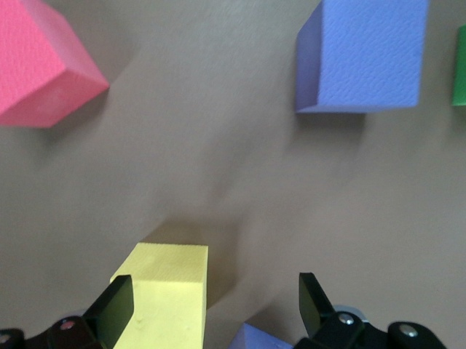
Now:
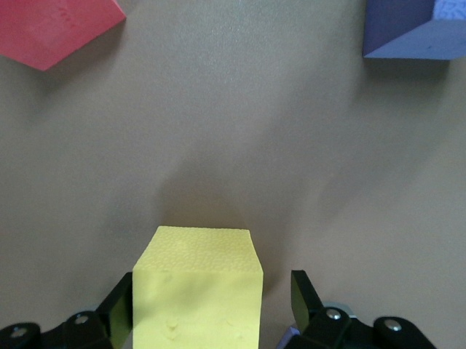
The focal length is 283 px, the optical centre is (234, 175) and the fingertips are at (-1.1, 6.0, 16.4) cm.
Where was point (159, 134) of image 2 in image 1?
[137, 173]
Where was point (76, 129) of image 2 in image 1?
[73, 169]
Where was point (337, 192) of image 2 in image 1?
[279, 213]
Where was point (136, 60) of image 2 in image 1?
[118, 118]
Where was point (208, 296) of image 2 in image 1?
[164, 299]
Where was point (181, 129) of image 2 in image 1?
[153, 169]
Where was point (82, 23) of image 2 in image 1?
[75, 98]
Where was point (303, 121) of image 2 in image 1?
[249, 161]
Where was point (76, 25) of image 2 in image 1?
[71, 99]
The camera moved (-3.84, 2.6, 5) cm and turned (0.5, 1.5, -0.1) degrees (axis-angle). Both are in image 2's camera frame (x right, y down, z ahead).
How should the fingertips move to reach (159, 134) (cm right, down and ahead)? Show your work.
Same point in image 1: (137, 173)
Lens distortion: small
Without the rotation = (137, 173) rotated by (-0.5, -1.5, 0.1) degrees = (129, 175)
Shift in y = 175 - 134 = 41 px
Pixels from centre = 175 - 175 = 0 px
Depth = (focal length * move down - pixels from centre * move ahead) / shift = (283 * 2.6 - 0 * 5) / 41 = (735.8 - 0) / 41 = 735.8 / 41 = 17.9 cm
Right of the camera = (x - centre x) * depth / focal length = (159 - 234) * 17.9 / 283 = -4.7 cm
Down from the camera = (y - centre y) * depth / focal length = (134 - 175) * 17.9 / 283 = -2.6 cm
From the fingertips = (right, down, depth) - fingertips = (-4.7, -2.6, 17.9) - (-1.1, 6.0, 16.4) = (-3.6, -8.6, 1.5) cm
Would closing now pinch that exact spot? no
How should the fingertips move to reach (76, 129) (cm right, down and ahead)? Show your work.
Same point in image 1: (73, 169)
Lens distortion: small
Without the rotation = (73, 169) rotated by (-0.5, -1.5, 0.1) degrees = (63, 171)
Shift in y = 171 - 129 = 42 px
Pixels from centre = 171 - 175 = -4 px
Depth = (focal length * move down - pixels from centre * move ahead) / shift = (283 * 2.6 - (-4) * 5) / 42 = (735.8 - (-20)) / 42 = 755.8 / 42 = 18.0 cm
Right of the camera = (x - centre x) * depth / focal length = (76 - 234) * 18.0 / 283 = -10.0 cm
Down from the camera = (y - centre y) * depth / focal length = (129 - 175) * 18.0 / 283 = -2.9 cm
From the fingertips = (right, down, depth) - fingertips = (-10.0, -2.9, 18.0) - (-1.1, 6.0, 16.4) = (-8.9, -8.9, 1.6) cm
Would closing now pinch that exact spot? no
